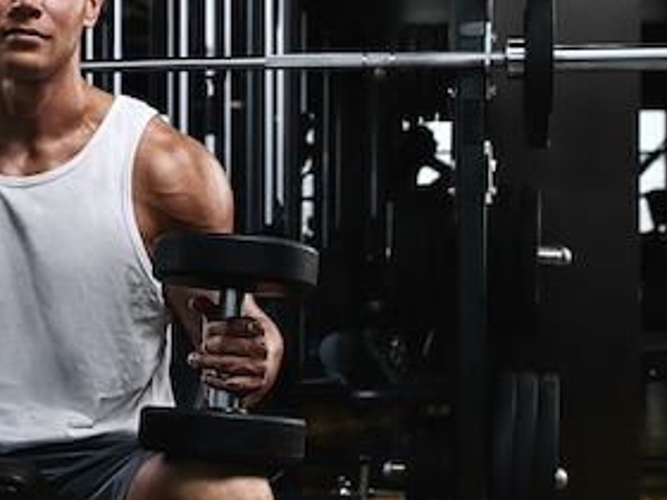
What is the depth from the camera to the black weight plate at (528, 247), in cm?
268.4
